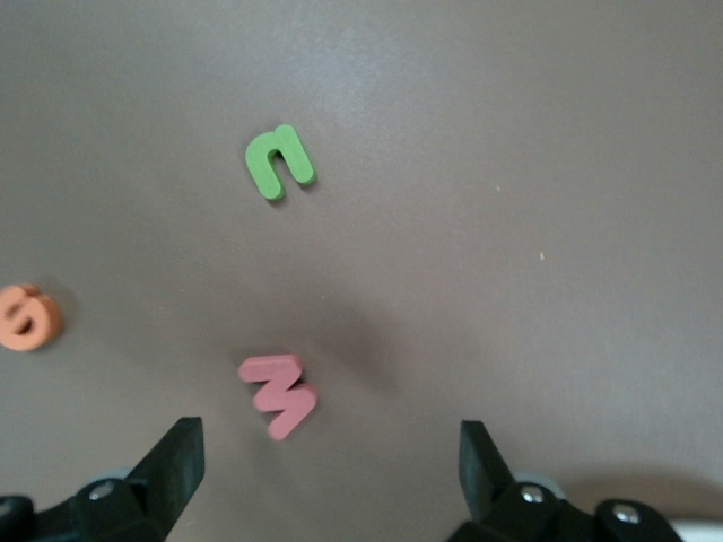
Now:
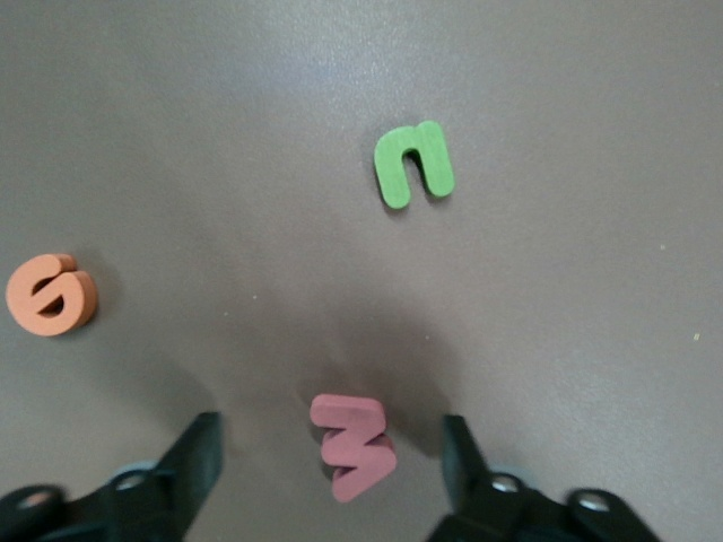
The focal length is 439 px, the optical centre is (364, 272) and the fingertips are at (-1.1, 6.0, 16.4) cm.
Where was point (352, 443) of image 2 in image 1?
[276, 391]
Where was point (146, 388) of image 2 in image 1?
[113, 379]
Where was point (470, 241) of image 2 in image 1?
[340, 213]
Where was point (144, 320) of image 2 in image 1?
[100, 324]
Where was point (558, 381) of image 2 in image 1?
[440, 312]
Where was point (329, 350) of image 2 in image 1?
[248, 321]
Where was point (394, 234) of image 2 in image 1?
[280, 219]
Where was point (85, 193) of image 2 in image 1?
[33, 233]
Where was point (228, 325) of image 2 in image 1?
[166, 317]
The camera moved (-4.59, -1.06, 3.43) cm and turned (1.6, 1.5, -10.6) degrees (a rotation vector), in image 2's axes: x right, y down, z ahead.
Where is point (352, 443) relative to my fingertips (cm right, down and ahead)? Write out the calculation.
In image 1: (276, 391)
Lens distortion: small
Corrected for the turn = (276, 391) rotated by (-1.6, -1.5, 10.6) degrees = (241, 385)
Parallax in x = 241 - 352 = -111 px
Pixels from centre = 241 - 364 = -123 px
Depth = (focal length * move right - pixels from centre * move ahead) / parallax = (439 * (-4.59) - (-123) * 3.43) / (-111) = (-2015.01 - (-421.89)) / (-111) = -1593.12 / (-111) = 14.4 cm
Right of the camera = (x - centre x) * depth / focal length = (352 - 364) * 14.4 / 439 = -0.4 cm
Down from the camera = (y - centre y) * depth / focal length = (443 - 272) * 14.4 / 439 = 5.6 cm
From the fingertips = (right, down, depth) - fingertips = (-0.4, 5.6, 14.4) - (-1.1, 6.0, 16.4) = (0.7, -0.4, -2.0) cm
Between the fingers? yes
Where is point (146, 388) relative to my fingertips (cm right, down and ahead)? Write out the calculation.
In image 1: (113, 379)
Lens distortion: small
Corrected for the turn = (113, 379) rotated by (-1.6, -1.5, 10.6) degrees = (79, 344)
Parallax in x = 79 - 146 = -67 px
Pixels from centre = 79 - 364 = -285 px
Depth = (focal length * move right - pixels from centre * move ahead) / parallax = (439 * (-4.59) - (-285) * 3.43) / (-67) = (-2015.01 - (-977.55)) / (-67) = -1037.46 / (-67) = 15.5 cm
Right of the camera = (x - centre x) * depth / focal length = (146 - 364) * 15.5 / 439 = -7.7 cm
Down from the camera = (y - centre y) * depth / focal length = (388 - 272) * 15.5 / 439 = 4.1 cm
From the fingertips = (right, down, depth) - fingertips = (-7.7, 4.1, 15.5) - (-1.1, 6.0, 16.4) = (-6.6, -1.9, -0.9) cm
Between the fingers? no
